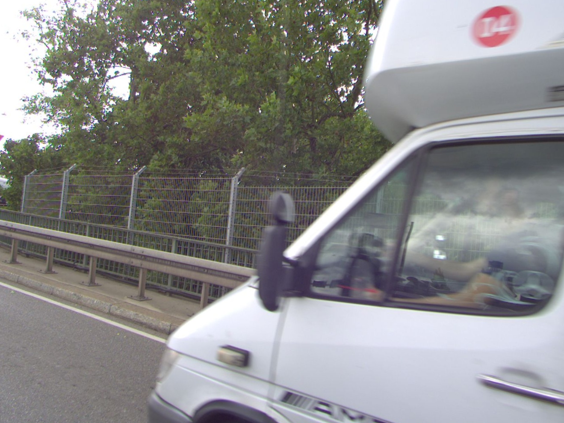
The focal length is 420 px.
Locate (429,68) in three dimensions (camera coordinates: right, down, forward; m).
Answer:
(0.44, -0.41, 1.28)

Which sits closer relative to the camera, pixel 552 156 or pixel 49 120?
pixel 552 156

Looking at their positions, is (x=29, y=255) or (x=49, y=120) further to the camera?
(x=49, y=120)

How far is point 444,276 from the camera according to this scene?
1.57 meters

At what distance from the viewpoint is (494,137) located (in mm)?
1392

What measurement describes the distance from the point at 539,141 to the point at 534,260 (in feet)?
1.45

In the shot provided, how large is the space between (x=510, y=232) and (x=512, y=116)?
370 mm

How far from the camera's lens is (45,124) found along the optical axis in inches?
774

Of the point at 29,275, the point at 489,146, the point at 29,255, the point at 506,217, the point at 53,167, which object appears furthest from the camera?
the point at 53,167

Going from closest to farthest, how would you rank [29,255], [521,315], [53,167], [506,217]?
[506,217] → [521,315] → [29,255] → [53,167]

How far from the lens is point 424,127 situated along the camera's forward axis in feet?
6.23

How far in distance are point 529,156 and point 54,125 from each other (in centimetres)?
2036

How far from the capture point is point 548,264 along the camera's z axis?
4.73 feet

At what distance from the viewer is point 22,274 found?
7745 mm

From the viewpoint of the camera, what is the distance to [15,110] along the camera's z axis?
790 inches

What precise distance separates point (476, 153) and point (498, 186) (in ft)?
0.50

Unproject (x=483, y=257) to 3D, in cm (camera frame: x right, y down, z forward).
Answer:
(77, 17, 160)

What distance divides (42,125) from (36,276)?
15.0 m

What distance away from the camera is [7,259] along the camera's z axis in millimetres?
9302

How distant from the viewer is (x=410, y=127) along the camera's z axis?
2080 mm

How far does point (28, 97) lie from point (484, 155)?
2251 cm

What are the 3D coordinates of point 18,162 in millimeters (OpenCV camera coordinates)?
(-10609, -1862, 17032)
